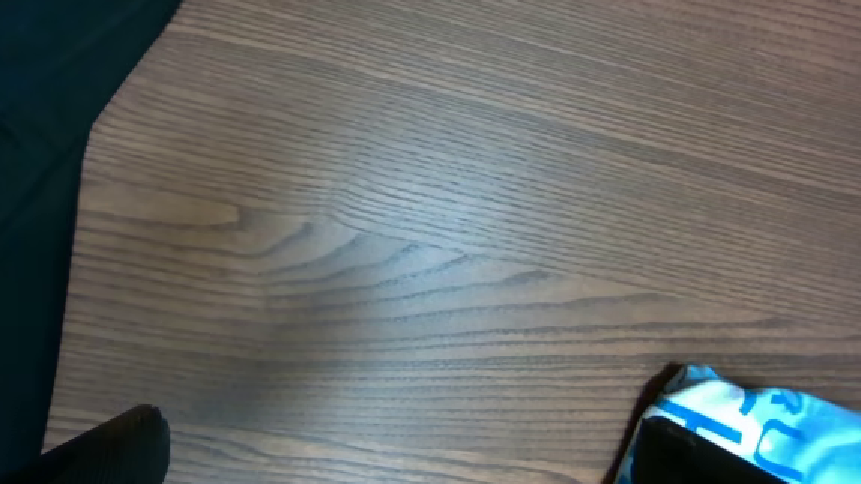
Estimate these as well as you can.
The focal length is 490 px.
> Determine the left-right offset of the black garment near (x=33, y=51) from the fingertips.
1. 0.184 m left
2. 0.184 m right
1
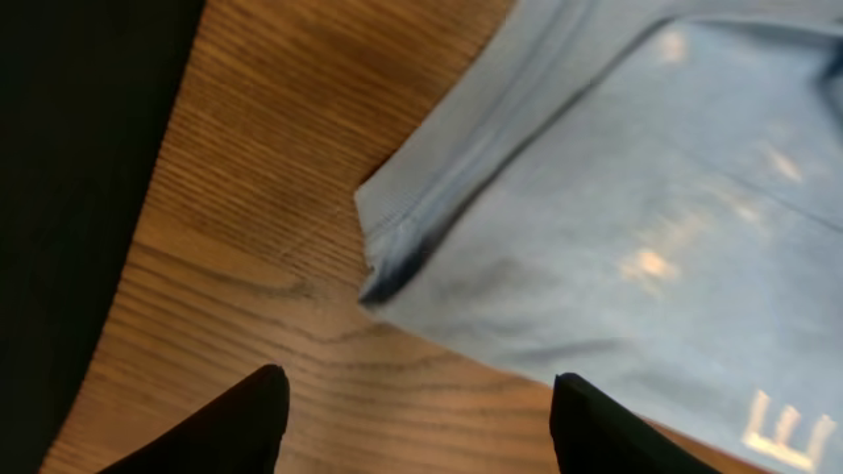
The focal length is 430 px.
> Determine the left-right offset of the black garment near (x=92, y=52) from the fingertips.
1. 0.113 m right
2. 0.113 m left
2
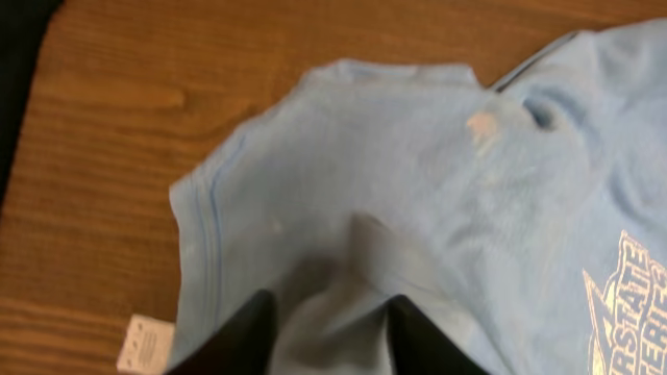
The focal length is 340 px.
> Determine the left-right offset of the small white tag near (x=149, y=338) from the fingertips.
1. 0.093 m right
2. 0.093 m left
2
